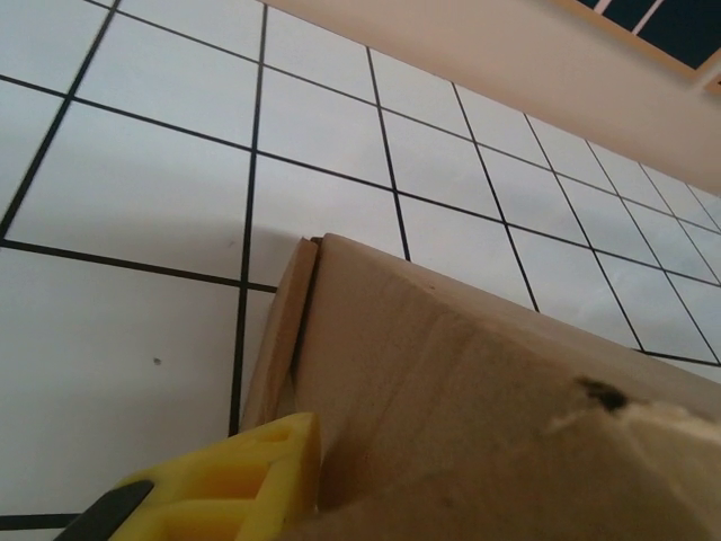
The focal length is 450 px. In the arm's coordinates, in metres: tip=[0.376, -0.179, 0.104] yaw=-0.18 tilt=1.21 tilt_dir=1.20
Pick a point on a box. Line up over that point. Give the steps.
Box: at (481, 419)
Spot straight below the gripper: (365, 435)
Gap right in the image ≈ -0.002 m
Gap up in the image ≈ -0.012 m (measured parallel to the ground, though from here the point appears above the landing spot)
Image right, in the arm's axes = (cos(yaw), sin(yaw)) = (cos(-0.18), sin(-0.18)) = (0.984, -0.179)
Image up, in the arm's axes = (-sin(yaw), cos(yaw)) = (0.179, 0.984)
Move = gap right × image right + gap up × image up = -0.002 × (0.984, -0.179) + (-0.012) × (0.179, 0.984) = (-0.004, -0.011) m
Target = tip + move = (0.376, -0.179) + (-0.004, -0.011) = (0.372, -0.190) m
Distance to move = √((-0.004)² + (-0.011)²) = 0.012 m
Lined up before the move (within 0.02 m)? 0.012 < 0.02, so yes
